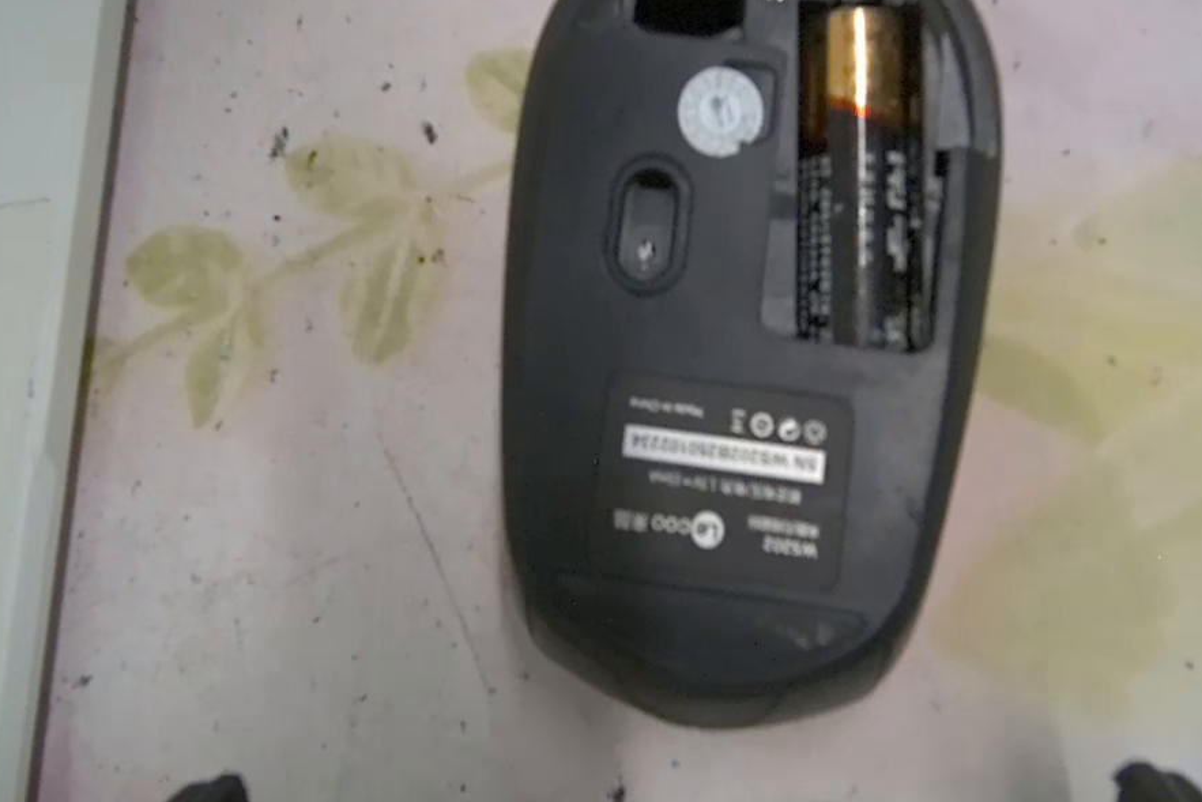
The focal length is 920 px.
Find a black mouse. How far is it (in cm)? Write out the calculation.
Pixel: (758, 120)
Opposite edges: (505, 293), (980, 330)
Span in the image = sqrt((980 - 505)^2 + (330 - 293)^2) = 476 px
Actual span ≈ 5.6 cm
Depth = focal length * actual span / span in the image = 920 * 5.6 / 476 = 10.8 cm
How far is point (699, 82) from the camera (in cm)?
10.9
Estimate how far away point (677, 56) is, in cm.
11.0
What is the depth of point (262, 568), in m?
0.14
